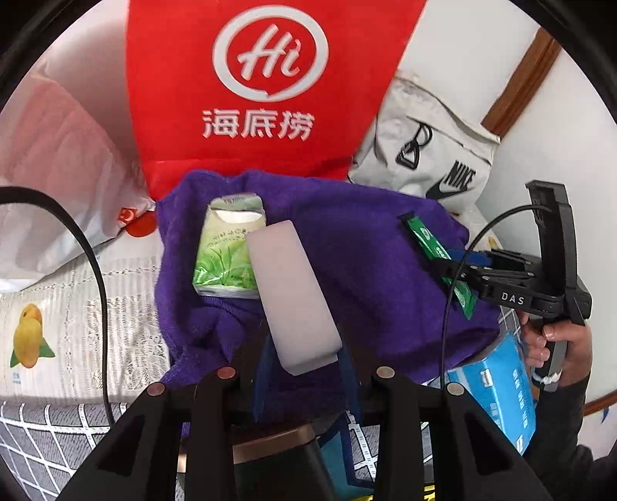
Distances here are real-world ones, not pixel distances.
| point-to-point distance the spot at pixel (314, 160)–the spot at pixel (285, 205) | 56mm |
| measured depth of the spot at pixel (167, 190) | 202mm |
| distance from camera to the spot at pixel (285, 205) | 226mm |
